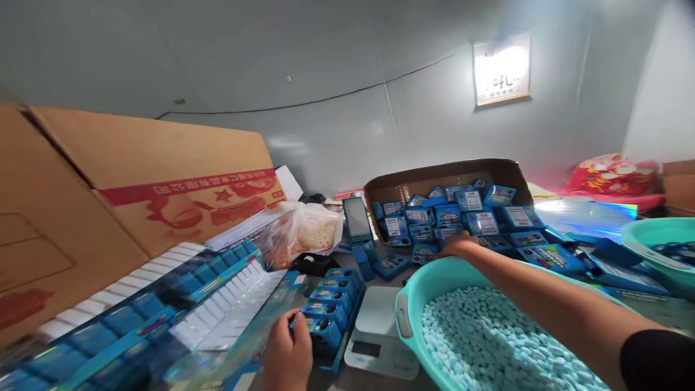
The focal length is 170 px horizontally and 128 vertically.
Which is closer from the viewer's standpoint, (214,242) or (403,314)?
(403,314)

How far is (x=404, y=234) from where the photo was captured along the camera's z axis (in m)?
0.61

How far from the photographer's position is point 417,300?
33.0 cm

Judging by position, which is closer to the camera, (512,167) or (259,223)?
(512,167)

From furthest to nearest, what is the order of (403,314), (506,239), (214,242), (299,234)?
(299,234)
(214,242)
(506,239)
(403,314)

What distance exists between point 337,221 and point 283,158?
36.61 inches

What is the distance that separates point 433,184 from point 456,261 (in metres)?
0.38

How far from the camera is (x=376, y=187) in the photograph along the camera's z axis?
2.097 feet

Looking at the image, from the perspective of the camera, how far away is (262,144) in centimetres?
87.5

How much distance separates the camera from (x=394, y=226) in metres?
0.62

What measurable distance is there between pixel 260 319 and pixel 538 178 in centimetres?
205.2

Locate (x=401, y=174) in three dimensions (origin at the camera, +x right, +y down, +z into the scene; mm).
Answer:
(197, -99, 600)

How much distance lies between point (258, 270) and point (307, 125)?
1.16 metres

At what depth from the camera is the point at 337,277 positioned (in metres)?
0.45

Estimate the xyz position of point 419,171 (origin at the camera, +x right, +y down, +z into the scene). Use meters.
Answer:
(0.264, -0.117, 0.597)

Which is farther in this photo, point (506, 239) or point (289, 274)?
point (289, 274)

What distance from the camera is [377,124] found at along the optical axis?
114.4 centimetres

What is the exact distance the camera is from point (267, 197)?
0.88m

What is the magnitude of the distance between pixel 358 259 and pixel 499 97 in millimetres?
1392

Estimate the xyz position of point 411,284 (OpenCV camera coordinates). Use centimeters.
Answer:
(13.4, 24.7, 34.2)

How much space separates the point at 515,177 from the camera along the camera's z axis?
0.49 metres

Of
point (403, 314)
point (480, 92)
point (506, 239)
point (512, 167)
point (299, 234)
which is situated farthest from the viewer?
point (480, 92)

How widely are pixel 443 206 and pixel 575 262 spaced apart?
0.32m
